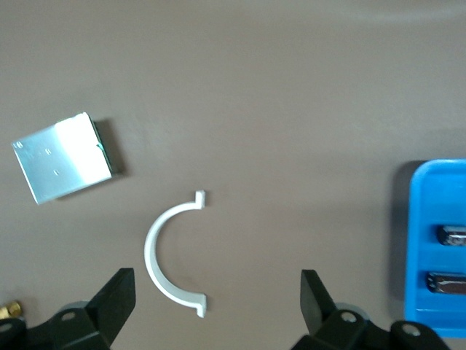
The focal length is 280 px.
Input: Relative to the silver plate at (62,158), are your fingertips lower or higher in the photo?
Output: lower
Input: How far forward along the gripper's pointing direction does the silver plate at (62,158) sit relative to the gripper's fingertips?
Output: 26 cm
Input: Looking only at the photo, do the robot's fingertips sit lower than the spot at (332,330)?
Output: no
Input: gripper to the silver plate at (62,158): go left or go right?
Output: left
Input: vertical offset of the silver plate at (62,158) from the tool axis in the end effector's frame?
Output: up by 7 cm
